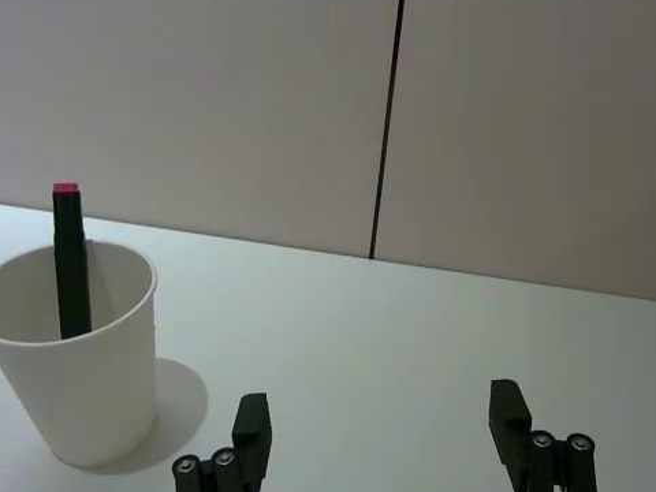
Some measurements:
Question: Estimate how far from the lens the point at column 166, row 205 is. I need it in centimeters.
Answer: Roughly 53.7 cm from the viewpoint.

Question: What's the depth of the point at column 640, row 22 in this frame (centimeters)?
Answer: Roughly 35.8 cm from the viewpoint.

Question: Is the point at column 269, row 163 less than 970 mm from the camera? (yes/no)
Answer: Yes.

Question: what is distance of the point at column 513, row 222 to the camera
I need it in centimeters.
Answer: That's 46.8 cm.

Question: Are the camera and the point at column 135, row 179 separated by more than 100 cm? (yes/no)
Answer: No.

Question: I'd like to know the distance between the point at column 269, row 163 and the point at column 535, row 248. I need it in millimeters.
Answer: Straight line: 252 mm.

